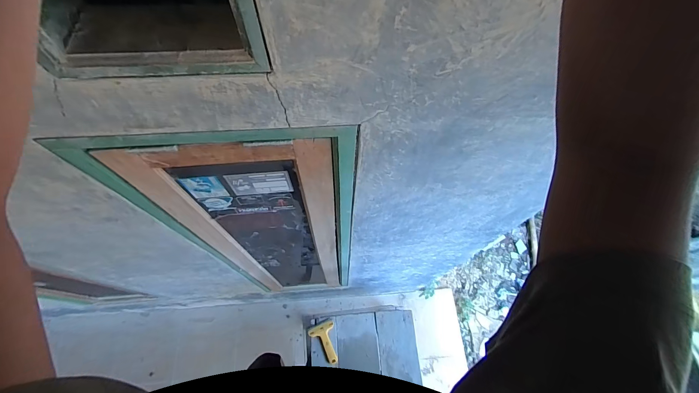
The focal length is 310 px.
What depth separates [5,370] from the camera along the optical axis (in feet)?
0.602

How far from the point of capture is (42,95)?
38.4 cm

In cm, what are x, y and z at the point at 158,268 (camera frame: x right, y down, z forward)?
(-71.1, 26.9, 115.8)

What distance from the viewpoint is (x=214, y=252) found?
3.349ft

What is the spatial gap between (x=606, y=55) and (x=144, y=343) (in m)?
2.443

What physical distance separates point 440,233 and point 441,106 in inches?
25.44

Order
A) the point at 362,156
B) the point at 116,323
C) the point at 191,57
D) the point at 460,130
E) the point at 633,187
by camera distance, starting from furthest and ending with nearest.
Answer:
the point at 116,323
the point at 362,156
the point at 460,130
the point at 191,57
the point at 633,187

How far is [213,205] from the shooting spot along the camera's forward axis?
2.452 feet

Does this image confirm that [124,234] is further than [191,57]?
Yes

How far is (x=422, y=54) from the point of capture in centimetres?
38.1

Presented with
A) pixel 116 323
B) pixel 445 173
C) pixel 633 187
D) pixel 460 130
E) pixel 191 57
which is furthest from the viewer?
pixel 116 323

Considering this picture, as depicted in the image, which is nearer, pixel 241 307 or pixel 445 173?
pixel 445 173

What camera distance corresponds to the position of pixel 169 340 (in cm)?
193.8

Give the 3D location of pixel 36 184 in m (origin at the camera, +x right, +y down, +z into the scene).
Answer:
(-0.570, -0.021, 0.566)

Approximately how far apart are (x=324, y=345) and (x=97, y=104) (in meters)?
0.981

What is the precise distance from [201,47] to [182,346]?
212.3 cm

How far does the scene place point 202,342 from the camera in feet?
6.440

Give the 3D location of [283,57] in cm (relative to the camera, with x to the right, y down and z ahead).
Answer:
(-7.8, -16.4, 36.7)

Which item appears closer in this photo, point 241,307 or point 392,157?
point 392,157

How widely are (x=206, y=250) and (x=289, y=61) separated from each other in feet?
2.651

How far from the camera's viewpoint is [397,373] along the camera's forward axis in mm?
1073

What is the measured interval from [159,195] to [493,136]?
662 mm

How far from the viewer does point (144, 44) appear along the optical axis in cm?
36.2
